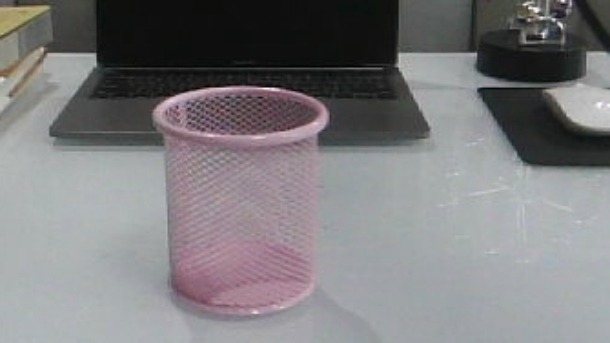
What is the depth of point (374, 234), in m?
0.561
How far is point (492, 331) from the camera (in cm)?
45.4
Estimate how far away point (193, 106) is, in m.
0.493
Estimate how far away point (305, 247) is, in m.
0.468
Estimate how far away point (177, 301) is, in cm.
47.6
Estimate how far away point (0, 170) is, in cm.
67.2
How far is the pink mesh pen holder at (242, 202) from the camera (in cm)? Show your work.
Actual size: about 13.1 cm
Edge pixels: (242, 86), (242, 318)
Size in the image = 318 - 86 = 232 px
Focal length: about 900 px
Depth = focal length * actual size / size in the image = 900 * 13.1 / 232 = 50.8 cm
